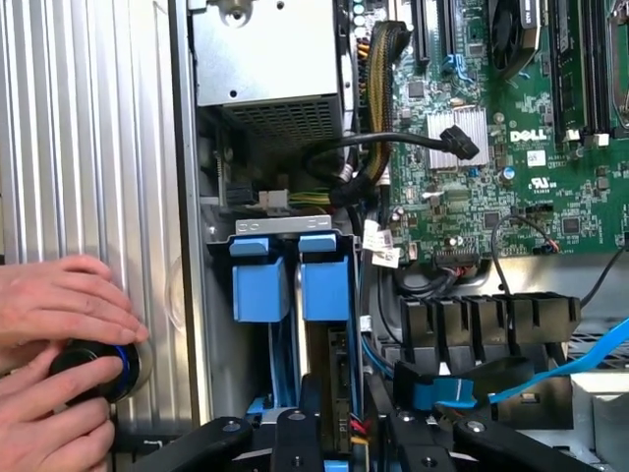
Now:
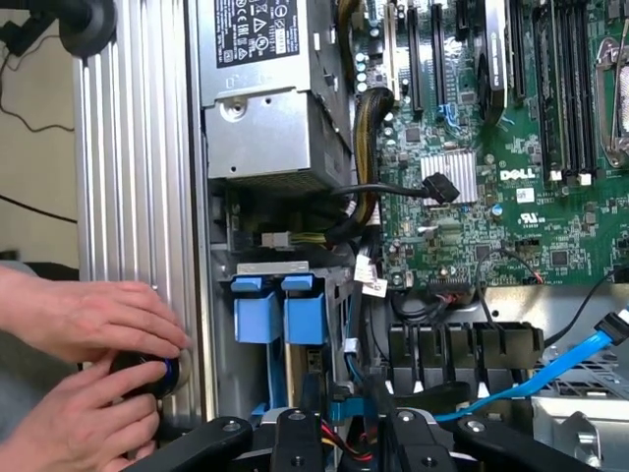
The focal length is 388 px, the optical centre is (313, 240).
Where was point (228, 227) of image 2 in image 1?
[220, 176]
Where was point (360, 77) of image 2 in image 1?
[357, 20]
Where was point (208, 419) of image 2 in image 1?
[203, 421]
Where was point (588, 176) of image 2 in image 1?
[605, 136]
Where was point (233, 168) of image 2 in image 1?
[232, 93]
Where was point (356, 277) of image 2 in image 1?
[365, 245]
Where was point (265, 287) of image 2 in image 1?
[272, 251]
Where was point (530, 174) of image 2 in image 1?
[541, 135]
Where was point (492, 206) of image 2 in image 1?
[503, 169]
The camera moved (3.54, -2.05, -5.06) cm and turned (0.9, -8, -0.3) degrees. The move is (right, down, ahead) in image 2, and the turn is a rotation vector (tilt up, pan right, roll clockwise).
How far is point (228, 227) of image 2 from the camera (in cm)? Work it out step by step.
Match in image 1: (220, 176)
Lens distortion: small
Corrected for the turn = (220, 176) rotated by (-0.9, 8, 0.3) degrees = (276, 183)
Shift in x = 276 - 228 = 48 px
Pixels from centre = 276 - 313 = -37 px
Depth = (focal length * move right - pixels from centre * move ahead) / shift = (388 * 3.54 - (-37) * (-5.06)) / 48 = (1373.52 - 187.22) / 48 = 1186.3 / 48 = 24.7 cm
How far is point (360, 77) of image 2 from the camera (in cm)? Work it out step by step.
Match in image 1: (357, 20)
Lens distortion: small
Corrected for the turn = (357, 20) rotated by (-0.9, 8, 0.3) degrees = (414, 23)
Shift in x = 414 - 360 = 54 px
Pixels from centre = 414 - 313 = 101 px
Depth = (focal length * move right - pixels from centre * move ahead) / shift = (388 * 3.54 - 101 * (-5.06)) / 54 = (1373.52 - (-511.06)) / 54 = 1884.58 / 54 = 34.9 cm
